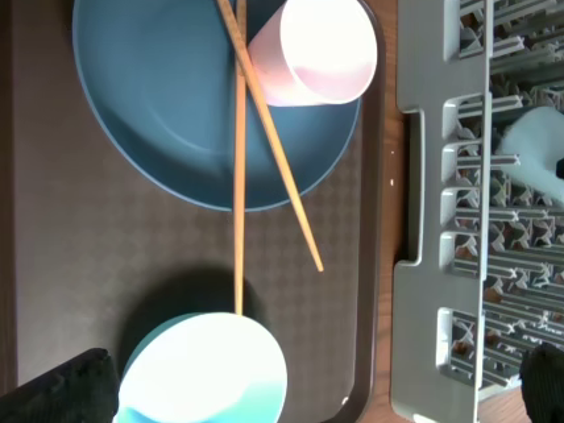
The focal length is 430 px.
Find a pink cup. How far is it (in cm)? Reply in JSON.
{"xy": [315, 45], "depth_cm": 28.9}
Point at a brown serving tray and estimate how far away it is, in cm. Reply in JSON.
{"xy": [90, 254], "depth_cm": 28.5}
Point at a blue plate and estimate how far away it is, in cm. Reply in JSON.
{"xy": [153, 53], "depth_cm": 29.6}
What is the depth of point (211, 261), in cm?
33.2
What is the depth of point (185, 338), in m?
0.311
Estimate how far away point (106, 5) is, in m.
0.262
